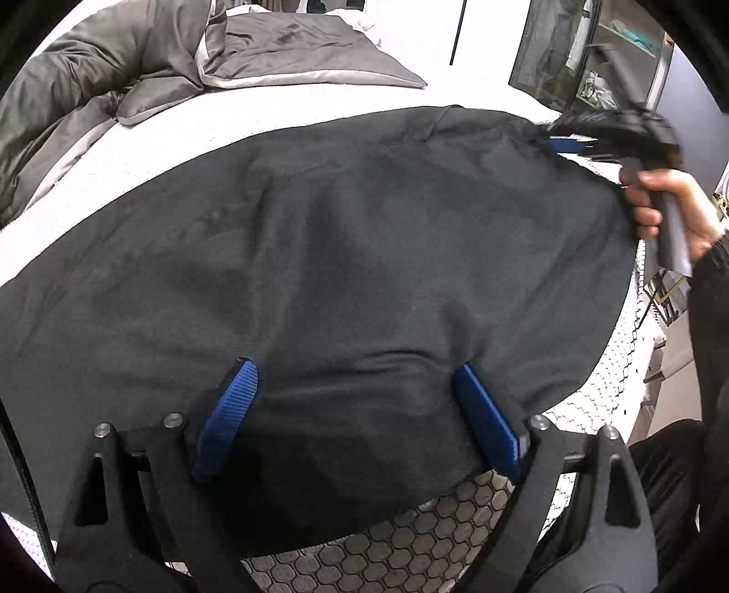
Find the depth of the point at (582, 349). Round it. Estimated at 13cm.
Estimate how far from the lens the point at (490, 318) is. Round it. It's roughly 13cm from the lens.
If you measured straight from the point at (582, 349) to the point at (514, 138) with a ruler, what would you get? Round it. Roughly 25cm in a straight line.
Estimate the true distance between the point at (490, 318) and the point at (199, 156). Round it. Best guess: 26cm.
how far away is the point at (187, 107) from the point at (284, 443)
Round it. That's roughly 53cm.
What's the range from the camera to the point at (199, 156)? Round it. It's about 20cm away.
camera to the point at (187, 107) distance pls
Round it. It's roughly 35cm from the lens.
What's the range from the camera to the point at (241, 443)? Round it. Depth: 9cm.
